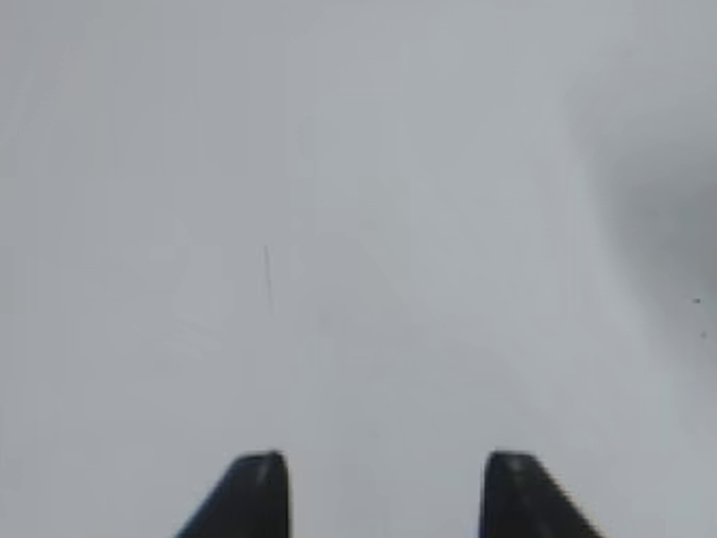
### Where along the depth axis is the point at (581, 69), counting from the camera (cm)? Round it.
57 cm

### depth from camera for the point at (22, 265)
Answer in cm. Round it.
48 cm

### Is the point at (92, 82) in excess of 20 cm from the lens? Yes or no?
yes

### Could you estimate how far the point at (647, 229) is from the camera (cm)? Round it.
49 cm

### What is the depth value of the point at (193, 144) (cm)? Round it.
54 cm

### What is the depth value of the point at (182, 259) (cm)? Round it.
48 cm

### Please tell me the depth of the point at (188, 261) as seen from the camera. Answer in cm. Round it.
48 cm

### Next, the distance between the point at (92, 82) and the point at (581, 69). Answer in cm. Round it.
27 cm

